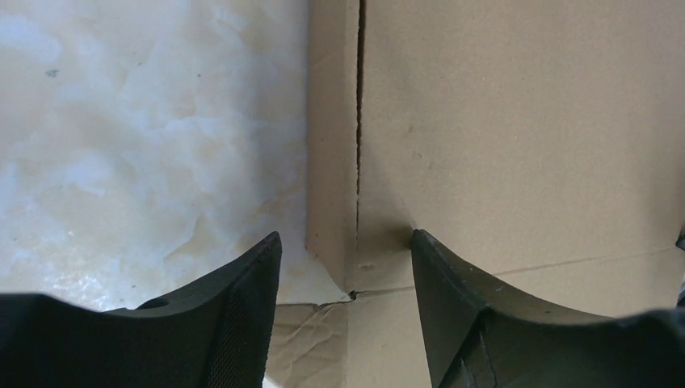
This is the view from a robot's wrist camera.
With the gripper as reference, the box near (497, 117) sits to the right.
For the fingertips to be even with the box, the arm must advance 57 millimetres.
